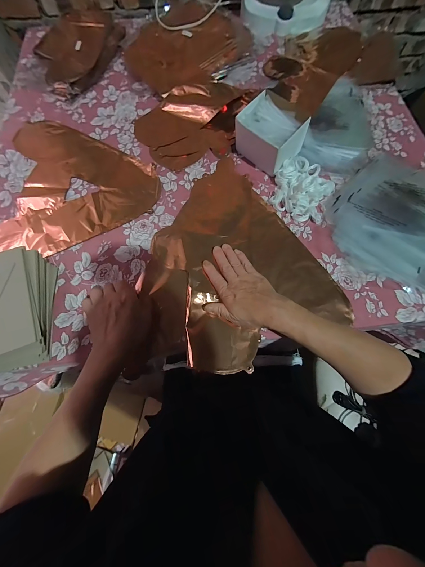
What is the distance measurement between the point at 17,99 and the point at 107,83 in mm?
233

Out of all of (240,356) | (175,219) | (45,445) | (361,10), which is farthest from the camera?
(361,10)

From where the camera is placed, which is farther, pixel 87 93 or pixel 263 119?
pixel 87 93

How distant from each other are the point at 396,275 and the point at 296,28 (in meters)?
0.756

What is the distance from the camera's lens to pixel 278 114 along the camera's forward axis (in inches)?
16.62

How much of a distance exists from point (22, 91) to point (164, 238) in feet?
1.947

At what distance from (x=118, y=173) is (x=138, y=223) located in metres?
0.139

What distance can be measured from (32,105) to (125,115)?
243mm

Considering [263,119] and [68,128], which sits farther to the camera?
[68,128]

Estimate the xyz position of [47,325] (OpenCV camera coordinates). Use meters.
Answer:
(-0.275, 0.070, 0.364)

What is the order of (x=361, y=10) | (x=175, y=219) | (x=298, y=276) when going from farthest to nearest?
(x=361, y=10) → (x=175, y=219) → (x=298, y=276)

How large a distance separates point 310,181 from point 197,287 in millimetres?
310

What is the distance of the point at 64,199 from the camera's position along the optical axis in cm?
46.5

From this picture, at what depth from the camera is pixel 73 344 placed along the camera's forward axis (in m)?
0.373

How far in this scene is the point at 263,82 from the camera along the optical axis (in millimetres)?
576

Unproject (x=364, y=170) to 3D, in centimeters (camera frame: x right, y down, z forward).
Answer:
(32.7, -24.2, 47.2)

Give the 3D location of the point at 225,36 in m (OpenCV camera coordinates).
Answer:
(0.033, -0.640, 0.567)

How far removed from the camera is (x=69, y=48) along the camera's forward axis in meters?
0.606

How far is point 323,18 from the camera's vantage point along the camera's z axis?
645mm

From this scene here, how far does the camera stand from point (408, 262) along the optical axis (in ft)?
1.303

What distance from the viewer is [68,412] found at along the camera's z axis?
277 mm

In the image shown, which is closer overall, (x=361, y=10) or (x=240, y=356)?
(x=240, y=356)

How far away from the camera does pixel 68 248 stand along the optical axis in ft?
1.413
